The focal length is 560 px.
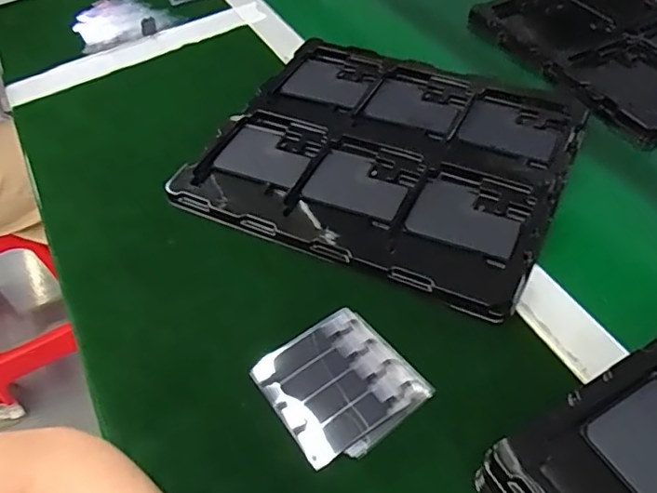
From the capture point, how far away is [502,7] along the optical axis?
69.7 centimetres

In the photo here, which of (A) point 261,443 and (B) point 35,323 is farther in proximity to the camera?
(B) point 35,323

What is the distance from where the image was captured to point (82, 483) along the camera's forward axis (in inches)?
11.02

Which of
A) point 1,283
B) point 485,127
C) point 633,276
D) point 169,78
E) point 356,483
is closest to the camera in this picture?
point 356,483

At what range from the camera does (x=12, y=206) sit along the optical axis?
83.5 centimetres

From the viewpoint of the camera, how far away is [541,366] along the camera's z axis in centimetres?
39.7

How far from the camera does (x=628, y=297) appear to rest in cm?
47.9

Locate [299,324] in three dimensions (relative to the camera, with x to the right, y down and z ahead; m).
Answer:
(-0.022, 0.059, 0.427)

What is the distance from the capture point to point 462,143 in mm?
542

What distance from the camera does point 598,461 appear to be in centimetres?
30.6

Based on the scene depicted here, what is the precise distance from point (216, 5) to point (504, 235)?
0.520 m

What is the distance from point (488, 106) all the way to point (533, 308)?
0.818ft

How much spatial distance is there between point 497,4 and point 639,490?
1.933 feet

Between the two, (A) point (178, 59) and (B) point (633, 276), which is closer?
(B) point (633, 276)

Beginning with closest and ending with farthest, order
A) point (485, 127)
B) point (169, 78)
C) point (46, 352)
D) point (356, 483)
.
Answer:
point (356, 483)
point (485, 127)
point (169, 78)
point (46, 352)

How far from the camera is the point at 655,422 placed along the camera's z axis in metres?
0.316

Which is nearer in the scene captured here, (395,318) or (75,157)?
(395,318)

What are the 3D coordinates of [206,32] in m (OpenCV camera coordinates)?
(-0.156, -0.273, 0.714)

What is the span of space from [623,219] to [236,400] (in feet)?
1.263

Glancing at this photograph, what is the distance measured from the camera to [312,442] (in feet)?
1.200

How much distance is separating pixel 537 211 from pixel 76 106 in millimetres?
516

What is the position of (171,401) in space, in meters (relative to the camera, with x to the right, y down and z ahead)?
(-0.111, 0.109, 0.396)

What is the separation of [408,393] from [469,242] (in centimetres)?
14.3
